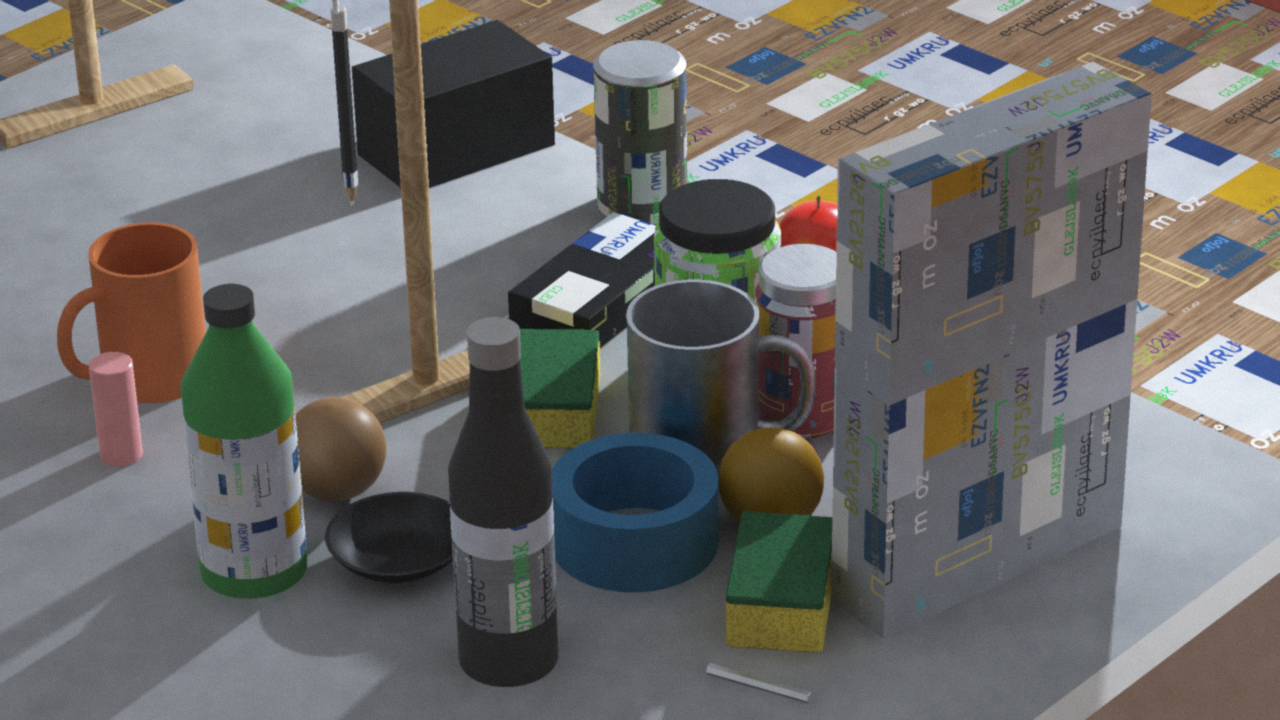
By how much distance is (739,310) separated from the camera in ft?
7.345

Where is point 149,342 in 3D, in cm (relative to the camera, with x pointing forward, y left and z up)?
(231.1, 32.5, 1.2)

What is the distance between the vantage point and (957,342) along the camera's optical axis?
6.635ft

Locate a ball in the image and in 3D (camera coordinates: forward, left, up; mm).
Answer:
[771,474], at (2155, -81, -71)

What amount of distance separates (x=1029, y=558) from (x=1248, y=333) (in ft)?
5.078

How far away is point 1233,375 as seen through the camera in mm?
3574

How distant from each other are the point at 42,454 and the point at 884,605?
581 millimetres

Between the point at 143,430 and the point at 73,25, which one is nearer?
the point at 143,430

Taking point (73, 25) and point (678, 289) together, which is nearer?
point (678, 289)

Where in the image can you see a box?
(463,103)

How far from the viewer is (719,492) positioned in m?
2.237

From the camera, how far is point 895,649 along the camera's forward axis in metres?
2.094

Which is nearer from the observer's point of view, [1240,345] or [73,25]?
[73,25]

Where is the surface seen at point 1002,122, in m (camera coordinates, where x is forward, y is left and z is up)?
(2.001, -0.208, 0.136)

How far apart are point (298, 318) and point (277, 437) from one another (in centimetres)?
33.6

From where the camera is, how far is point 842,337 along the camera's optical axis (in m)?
2.027

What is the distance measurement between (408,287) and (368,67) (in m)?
0.334

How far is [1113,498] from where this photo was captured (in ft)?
7.143

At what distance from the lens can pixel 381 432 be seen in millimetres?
2219
